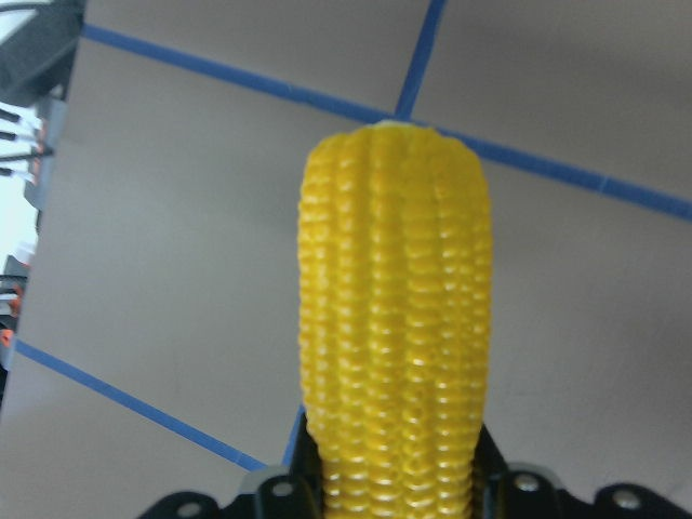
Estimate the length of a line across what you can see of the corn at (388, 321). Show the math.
Real span ≈ 5.1 cm
Opposite edges: (300, 321), (489, 321)
Span in pixels = 489 − 300 = 189 px
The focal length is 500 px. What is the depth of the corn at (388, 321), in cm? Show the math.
Depth = focal length × real span / span in pixels = 500 × 5.1 / 189 = 13.5 cm
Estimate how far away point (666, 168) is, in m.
0.259
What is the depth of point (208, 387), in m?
0.342
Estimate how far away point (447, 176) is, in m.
0.128
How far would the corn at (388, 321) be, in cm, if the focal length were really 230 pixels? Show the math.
Depth = focal length × real span / span in pixels = 230 × 5.1 / 189 = 6.2 cm
